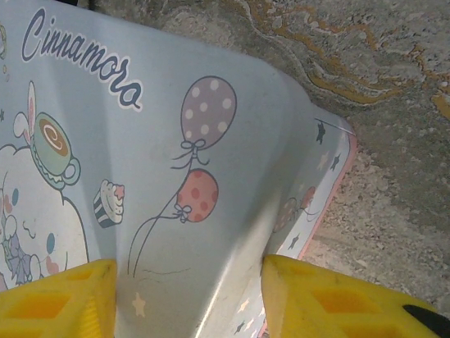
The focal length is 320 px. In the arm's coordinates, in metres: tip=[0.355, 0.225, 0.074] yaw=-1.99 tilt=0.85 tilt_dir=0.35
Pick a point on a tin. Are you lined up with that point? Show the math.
Tin: at (171, 159)
Spot straight below the gripper: (192, 272)
Error right in the image ≈ 0.005 m, ignoring height (the point only appears left of the landing spot because of the viewpoint)
Error up in the image ≈ 0.032 m
Image right, in the arm's axes = (cos(yaw), sin(yaw)) = (cos(-1.99), sin(-1.99)) = (-0.407, -0.913)
Image up, in the arm's axes = (-sin(yaw), cos(yaw)) = (0.913, -0.407)
Move = error right × image right + error up × image up = 0.005 × (-0.407, -0.913) + 0.032 × (0.913, -0.407) = (0.027, -0.018) m
Goal = tip + move = (0.355, 0.225) + (0.027, -0.018) = (0.382, 0.207) m
Length of the move = √(0.027² + (-0.018)²) = 0.032 m
Lined up (within 0.02 m)? 0.032 ≥ 0.02, so no
